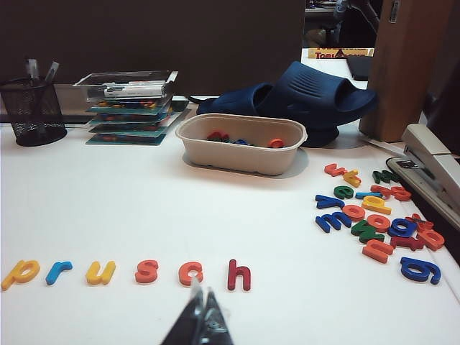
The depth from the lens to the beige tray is 44.4 centimeters.
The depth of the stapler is 39.2 centimeters.
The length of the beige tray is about 16.2 centimeters.
